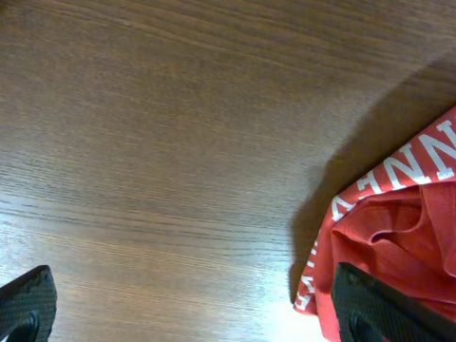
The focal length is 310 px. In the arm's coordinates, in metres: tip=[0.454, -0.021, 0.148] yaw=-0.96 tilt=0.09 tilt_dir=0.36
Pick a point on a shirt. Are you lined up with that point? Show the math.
Shirt: at (424, 218)
Spot straight below the gripper: (191, 141)
Gap right in the picture ≈ 0.175 m
Gap up in the picture ≈ -0.049 m
Picture right, in the arm's axes = (cos(yaw), sin(yaw)) = (cos(-0.96), sin(-0.96)) = (0.574, -0.819)
Picture up, in the arm's axes = (-sin(yaw), cos(yaw)) = (0.819, 0.574)
Move = gap right × picture right + gap up × picture up = 0.175 × (0.574, -0.819) + (-0.049) × (0.819, 0.574) = (0.060, -0.171) m
Goal = tip + move = (0.454, -0.021) + (0.060, -0.171) = (0.514, -0.192) m
Distance to move = √(0.060² + (-0.171)²) = 0.181 m
Lined up (within 0.02 m)? 0.181 ≥ 0.02, so no
